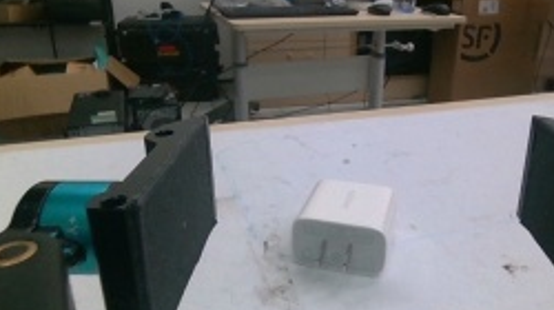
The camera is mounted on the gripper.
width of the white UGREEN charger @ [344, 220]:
4 cm.
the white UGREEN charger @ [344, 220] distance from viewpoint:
23 cm.
